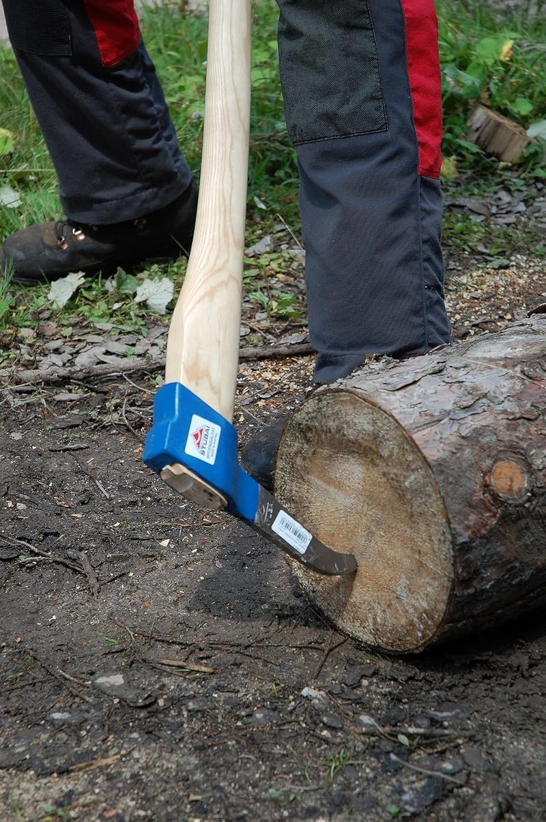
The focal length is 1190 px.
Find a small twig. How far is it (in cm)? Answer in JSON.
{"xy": [145, 365], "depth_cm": 145.3}
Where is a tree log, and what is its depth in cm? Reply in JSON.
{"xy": [497, 134], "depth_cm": 187.1}
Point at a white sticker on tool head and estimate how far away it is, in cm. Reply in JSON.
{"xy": [203, 439], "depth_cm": 92.9}
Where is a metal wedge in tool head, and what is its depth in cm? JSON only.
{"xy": [221, 476], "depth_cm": 92.5}
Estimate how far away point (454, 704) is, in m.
0.96
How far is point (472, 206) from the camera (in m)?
1.77
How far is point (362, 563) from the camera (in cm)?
101.4
